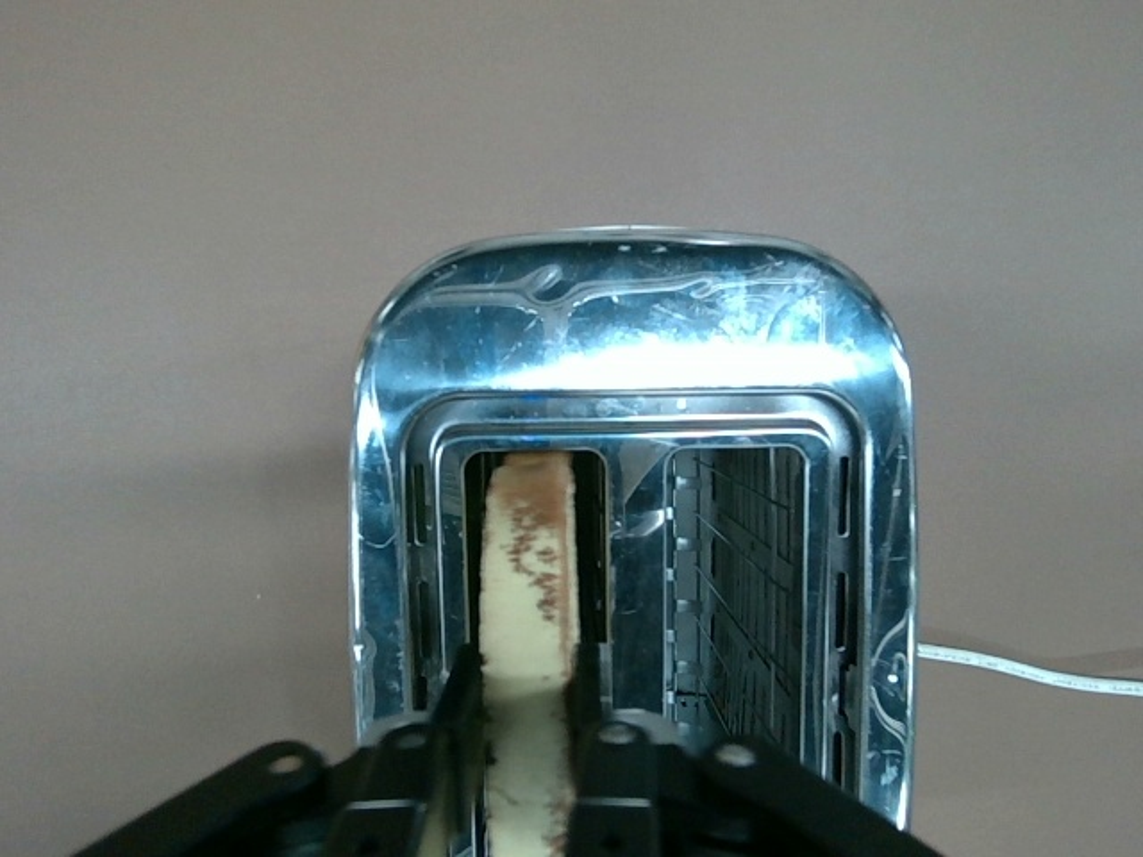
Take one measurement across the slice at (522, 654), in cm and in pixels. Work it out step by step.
Real span ≈ 2.0 cm
Edge pixels: (481, 654), (574, 654)
Apparent span = 574 − 481 = 93 px
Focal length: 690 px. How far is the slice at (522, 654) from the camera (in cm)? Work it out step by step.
Distance from the camera = focal length × real span / apparent span = 690 × 2.0 / 93 = 14.8 cm
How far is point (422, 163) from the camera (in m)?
0.344
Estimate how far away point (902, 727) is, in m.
0.186
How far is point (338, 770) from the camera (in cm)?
11.9
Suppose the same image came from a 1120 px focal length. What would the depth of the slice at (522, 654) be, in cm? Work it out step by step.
Distance from the camera = focal length × real span / apparent span = 1120 × 2.0 / 93 = 24.1 cm
